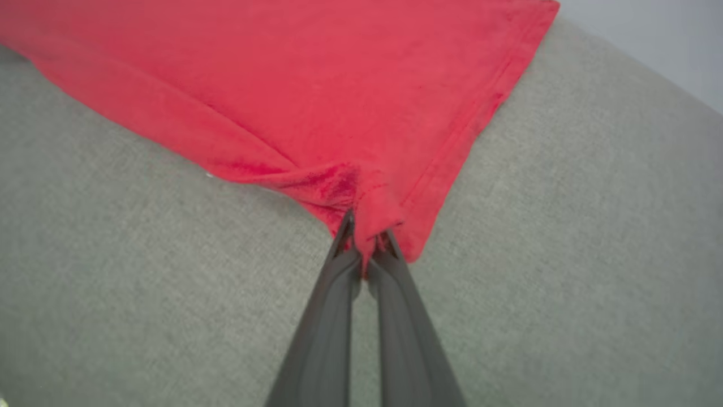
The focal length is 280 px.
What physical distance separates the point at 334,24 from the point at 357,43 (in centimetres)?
2.5

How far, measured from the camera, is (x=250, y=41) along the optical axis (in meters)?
0.190

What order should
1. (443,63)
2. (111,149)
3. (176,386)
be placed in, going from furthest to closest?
(443,63)
(111,149)
(176,386)

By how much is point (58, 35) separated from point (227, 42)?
11.9 centimetres

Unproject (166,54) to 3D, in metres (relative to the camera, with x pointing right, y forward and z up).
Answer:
(-0.134, 0.183, 0.102)

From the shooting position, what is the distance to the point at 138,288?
14.2 centimetres

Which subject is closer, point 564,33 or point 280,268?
point 280,268

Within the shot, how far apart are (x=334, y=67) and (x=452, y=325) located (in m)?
0.176

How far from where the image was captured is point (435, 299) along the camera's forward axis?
14.7cm

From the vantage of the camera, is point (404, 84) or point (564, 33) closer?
point (404, 84)

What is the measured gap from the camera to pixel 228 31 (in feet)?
0.629

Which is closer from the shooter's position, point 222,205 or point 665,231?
point 222,205

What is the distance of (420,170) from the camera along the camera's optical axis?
16.7 cm

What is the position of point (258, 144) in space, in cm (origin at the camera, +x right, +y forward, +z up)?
(-6.2, 16.6, 3.6)

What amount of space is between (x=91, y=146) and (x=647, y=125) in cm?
39.3

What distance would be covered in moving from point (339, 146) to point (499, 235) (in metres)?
0.108

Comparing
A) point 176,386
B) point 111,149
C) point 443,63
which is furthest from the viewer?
point 443,63

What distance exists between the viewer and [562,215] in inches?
6.69

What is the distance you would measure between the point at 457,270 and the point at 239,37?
0.691 ft

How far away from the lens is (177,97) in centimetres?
17.3

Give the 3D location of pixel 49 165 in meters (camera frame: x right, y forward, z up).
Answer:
(-0.186, 0.155, 0.023)

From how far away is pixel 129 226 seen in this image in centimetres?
14.9

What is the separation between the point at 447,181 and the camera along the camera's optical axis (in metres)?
0.166
